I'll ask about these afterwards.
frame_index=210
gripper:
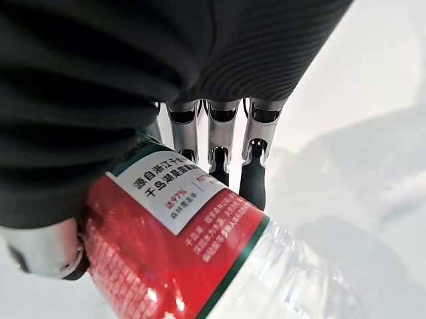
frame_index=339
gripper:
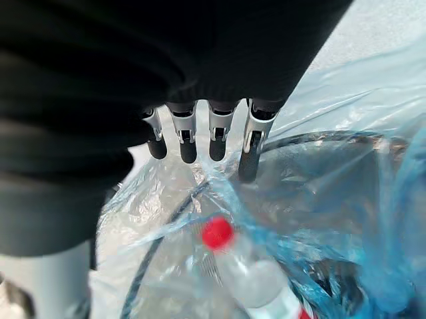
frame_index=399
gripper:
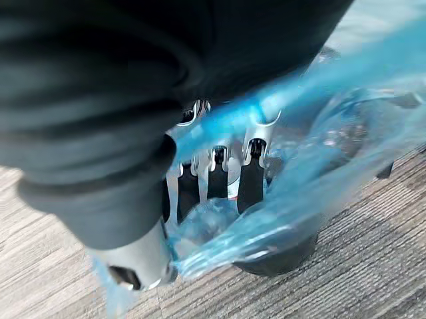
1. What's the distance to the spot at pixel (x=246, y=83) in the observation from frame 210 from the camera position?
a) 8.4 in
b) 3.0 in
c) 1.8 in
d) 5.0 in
b
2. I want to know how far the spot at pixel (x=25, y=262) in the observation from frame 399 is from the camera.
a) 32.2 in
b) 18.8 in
b
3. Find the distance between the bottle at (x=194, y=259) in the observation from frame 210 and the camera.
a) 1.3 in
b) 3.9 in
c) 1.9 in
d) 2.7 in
d
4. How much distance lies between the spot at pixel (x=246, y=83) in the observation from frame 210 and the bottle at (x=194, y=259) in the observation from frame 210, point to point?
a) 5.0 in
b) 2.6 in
b
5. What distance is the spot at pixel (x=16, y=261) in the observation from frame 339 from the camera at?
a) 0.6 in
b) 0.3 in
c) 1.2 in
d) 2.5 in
d
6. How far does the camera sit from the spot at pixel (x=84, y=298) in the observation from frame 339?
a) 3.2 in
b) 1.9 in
a
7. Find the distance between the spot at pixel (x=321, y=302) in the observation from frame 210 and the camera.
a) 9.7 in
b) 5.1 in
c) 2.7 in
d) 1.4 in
c
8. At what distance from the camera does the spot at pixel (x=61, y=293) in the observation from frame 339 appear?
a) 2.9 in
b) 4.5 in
a
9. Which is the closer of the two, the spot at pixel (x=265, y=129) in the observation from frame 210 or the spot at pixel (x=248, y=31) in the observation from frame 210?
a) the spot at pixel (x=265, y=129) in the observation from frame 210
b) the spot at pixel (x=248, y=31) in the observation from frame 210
b
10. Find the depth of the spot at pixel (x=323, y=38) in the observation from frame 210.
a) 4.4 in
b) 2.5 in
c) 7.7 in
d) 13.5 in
b
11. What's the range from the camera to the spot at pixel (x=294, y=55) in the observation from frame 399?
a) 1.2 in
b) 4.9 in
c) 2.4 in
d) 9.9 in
c
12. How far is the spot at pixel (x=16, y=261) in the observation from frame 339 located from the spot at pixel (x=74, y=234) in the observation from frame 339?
0.7 in
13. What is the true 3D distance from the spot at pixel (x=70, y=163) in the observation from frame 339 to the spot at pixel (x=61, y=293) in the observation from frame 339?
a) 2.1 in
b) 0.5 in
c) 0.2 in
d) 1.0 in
a
